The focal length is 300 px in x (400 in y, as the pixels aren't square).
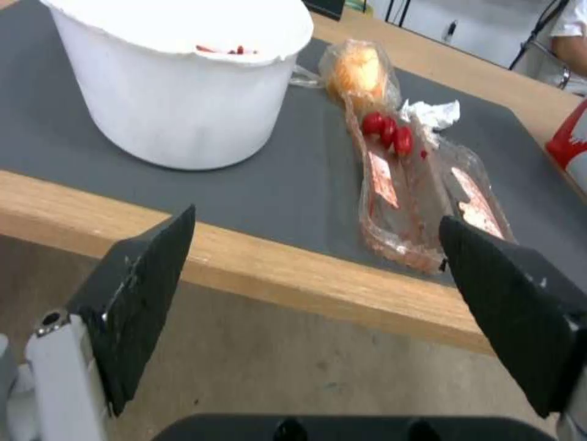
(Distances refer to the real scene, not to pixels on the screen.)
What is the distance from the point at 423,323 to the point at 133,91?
256 millimetres

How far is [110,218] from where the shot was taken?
8.56 inches

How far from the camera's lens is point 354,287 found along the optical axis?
239 mm

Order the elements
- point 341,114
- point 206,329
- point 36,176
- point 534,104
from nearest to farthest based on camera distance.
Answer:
point 36,176, point 341,114, point 534,104, point 206,329

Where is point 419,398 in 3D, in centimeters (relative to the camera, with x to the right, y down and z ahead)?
(43.7, 45.7, 101.5)

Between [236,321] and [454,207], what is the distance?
0.833 metres

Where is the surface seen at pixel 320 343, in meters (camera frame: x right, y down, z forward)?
(0.097, 0.318, 1.036)

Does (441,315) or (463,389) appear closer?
(441,315)

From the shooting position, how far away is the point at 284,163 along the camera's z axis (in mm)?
303

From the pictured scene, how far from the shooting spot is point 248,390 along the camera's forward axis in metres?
0.892

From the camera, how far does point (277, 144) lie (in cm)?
31.7

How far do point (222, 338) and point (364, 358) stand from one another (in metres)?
0.498

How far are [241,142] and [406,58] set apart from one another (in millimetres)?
506

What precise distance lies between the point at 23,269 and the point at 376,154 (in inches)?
43.87

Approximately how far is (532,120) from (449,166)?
0.378m

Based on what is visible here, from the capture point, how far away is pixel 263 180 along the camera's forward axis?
0.281 m

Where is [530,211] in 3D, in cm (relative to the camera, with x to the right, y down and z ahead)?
(30.5, -1.0, 37.7)

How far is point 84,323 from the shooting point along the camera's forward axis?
70mm

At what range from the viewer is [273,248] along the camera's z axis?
24.0 cm

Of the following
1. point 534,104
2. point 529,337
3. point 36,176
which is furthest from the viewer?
point 534,104

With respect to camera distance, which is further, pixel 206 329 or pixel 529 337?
pixel 206 329

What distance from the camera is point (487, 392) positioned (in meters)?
1.103

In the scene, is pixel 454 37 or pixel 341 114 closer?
pixel 341 114
